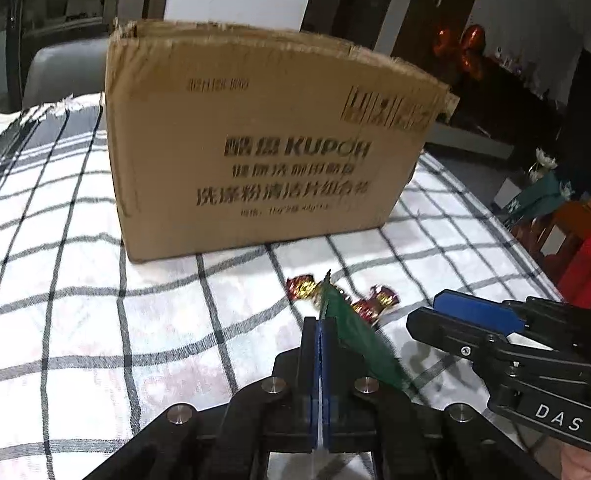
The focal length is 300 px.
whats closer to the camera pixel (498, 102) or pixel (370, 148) Pixel (370, 148).
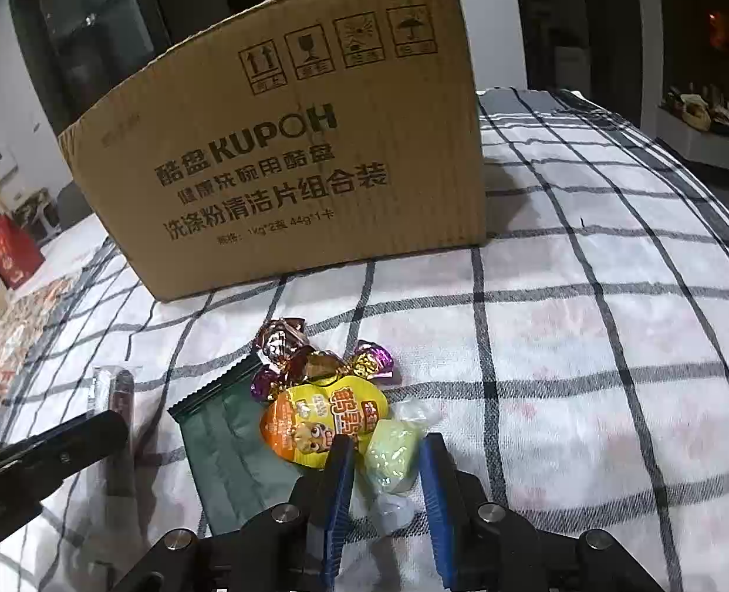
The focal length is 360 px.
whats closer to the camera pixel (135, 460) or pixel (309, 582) Pixel (309, 582).
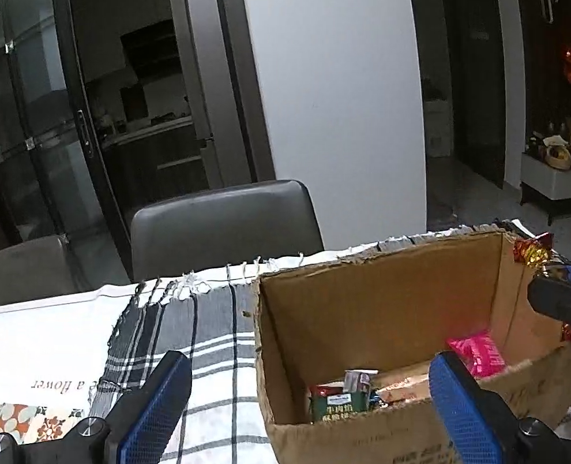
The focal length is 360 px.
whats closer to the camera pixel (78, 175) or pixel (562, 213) Pixel (78, 175).
